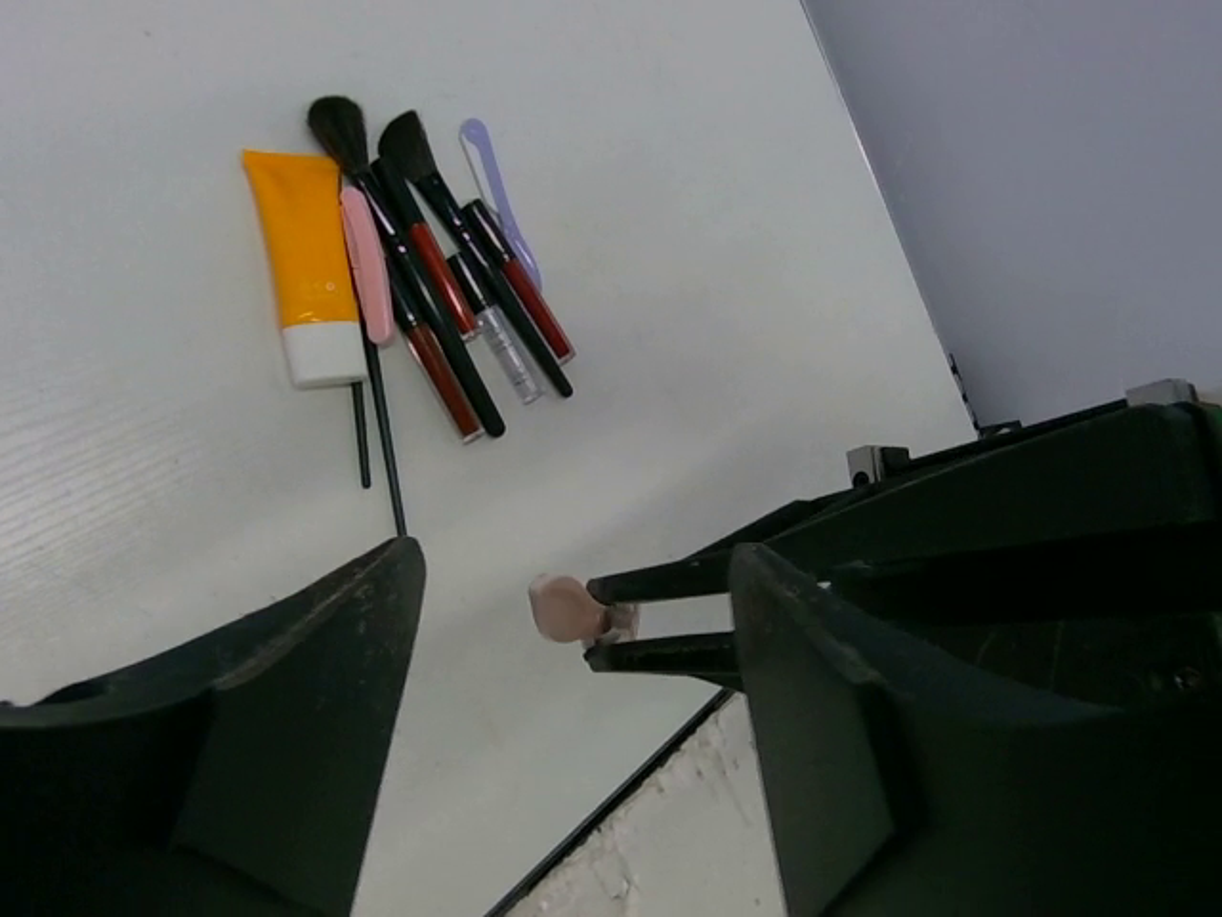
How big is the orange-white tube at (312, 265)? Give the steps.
Actual size ~ 11.5 cm
Opposite edges: (288, 155), (339, 382)
Size in the image = sqrt((339 - 288)**2 + (382 - 155)**2) = 233 px
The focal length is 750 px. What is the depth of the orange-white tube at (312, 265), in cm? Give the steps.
Distance from the camera = focal length * actual size / size in the image = 750 * 11.5 / 233 = 37.0 cm
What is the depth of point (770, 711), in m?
0.114
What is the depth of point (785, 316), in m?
0.554
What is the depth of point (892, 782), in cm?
6.7
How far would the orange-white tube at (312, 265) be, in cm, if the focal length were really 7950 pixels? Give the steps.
Distance from the camera = focal length * actual size / size in the image = 7950 * 11.5 / 233 = 392.4 cm
